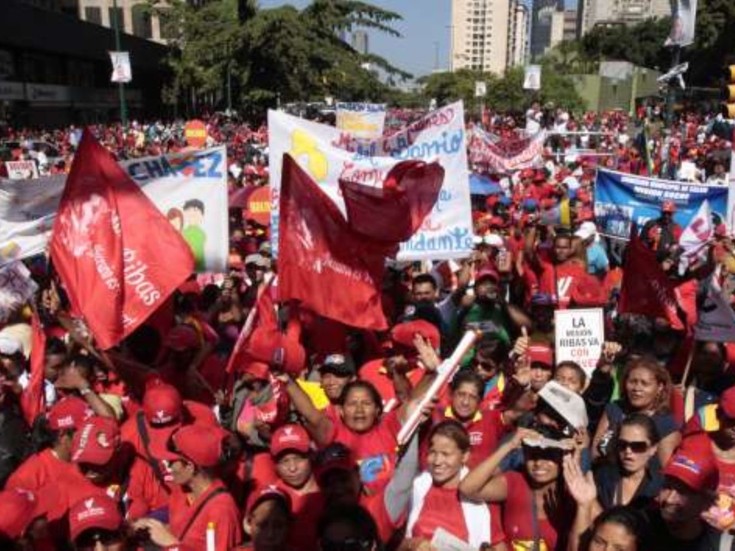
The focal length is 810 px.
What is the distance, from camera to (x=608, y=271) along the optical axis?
317 inches

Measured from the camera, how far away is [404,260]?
6622 mm

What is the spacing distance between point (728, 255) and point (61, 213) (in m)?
4.92

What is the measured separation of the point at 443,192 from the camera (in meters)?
6.66

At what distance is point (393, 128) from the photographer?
2068cm

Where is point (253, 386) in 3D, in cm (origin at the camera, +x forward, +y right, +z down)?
(501, -70, 68)

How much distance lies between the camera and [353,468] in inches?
153

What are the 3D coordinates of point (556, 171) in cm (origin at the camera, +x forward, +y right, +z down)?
(1627, 382, -209)

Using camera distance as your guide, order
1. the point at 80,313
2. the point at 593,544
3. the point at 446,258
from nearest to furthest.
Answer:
the point at 593,544 < the point at 80,313 < the point at 446,258

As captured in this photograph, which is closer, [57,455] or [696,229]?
[57,455]

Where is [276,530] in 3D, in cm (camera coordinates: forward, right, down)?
(338, -38, 105)

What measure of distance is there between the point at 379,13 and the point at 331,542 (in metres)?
38.8

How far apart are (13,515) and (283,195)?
2.26m

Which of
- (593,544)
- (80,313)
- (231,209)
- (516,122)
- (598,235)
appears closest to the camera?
(593,544)

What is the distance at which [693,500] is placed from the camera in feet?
10.8

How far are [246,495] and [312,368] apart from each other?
152 centimetres

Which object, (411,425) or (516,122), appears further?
(516,122)

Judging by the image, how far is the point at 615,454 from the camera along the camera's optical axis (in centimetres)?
378

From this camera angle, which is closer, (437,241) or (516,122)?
(437,241)

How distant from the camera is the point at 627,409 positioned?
4256mm

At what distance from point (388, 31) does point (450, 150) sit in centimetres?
3403

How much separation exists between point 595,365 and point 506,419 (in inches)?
47.1

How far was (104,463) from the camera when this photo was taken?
150 inches
